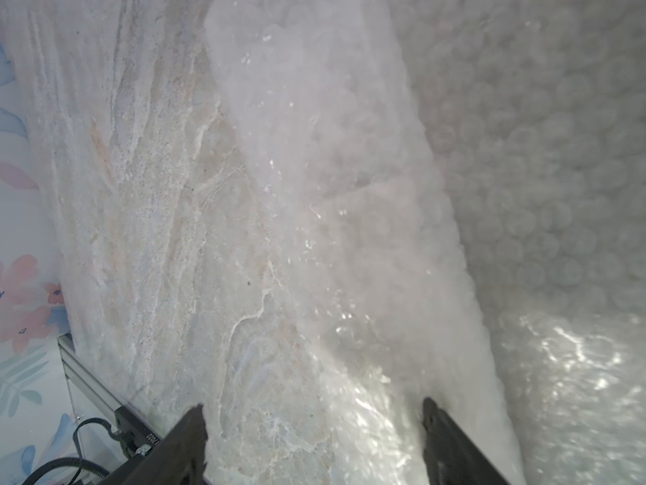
The end effector points straight at the bubble wrap @ [602, 90] after shifting 90 mm to the right and 86 mm up.
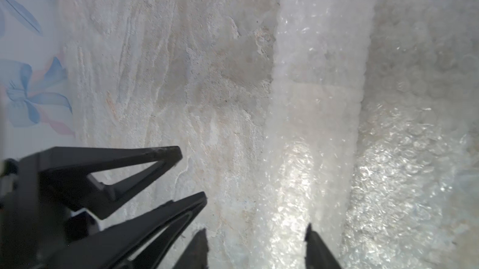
The end effector points straight at the bubble wrap @ [441, 45] after shifting 130 mm to the right and 70 mm up.
